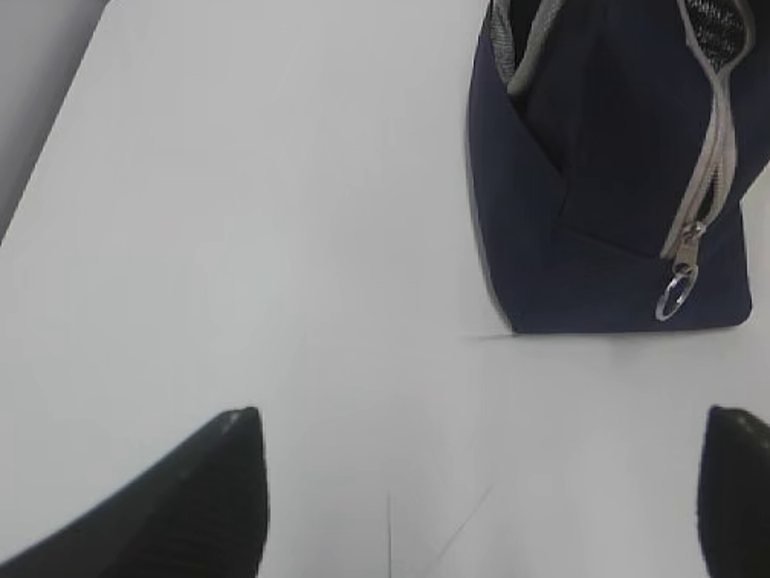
Q: Is the bag at (653, 58) left of the claw?
A: no
Q: After the gripper moves 19 inches in its pointing direction, are the fingertips beyond the point level with the zipper at (714, 175)?
A: yes
Q: In image coordinates, must the bag at (653, 58) move up or down to reach the zipper at (714, 175)?
A: down
Q: Which sideways move, left or right, gets the gripper away from the zipper at (714, 175)?
A: left
Q: After a forward step of 4 inches, would the gripper's fingertips sit beyond the bag at (653, 58)?
A: no
